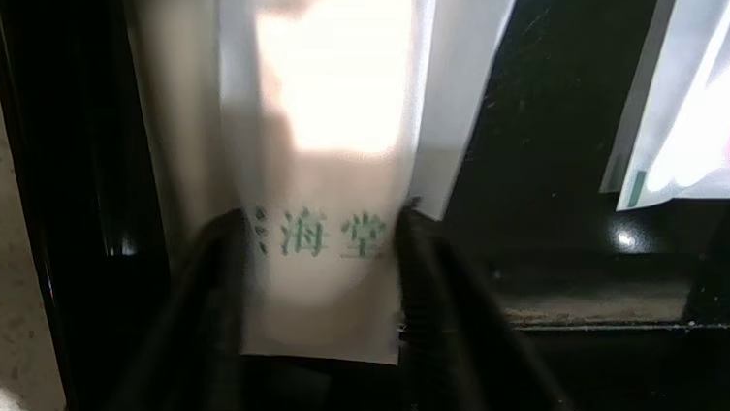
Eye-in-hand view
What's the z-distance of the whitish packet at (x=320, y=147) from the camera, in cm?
about 12.0 centimetres

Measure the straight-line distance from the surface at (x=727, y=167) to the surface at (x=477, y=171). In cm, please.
about 5.6 centimetres

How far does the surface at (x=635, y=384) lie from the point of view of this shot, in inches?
about 6.8 inches

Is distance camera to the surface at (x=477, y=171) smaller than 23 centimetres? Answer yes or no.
yes

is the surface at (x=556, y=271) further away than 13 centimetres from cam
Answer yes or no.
yes

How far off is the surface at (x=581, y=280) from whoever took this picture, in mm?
about 185 millimetres

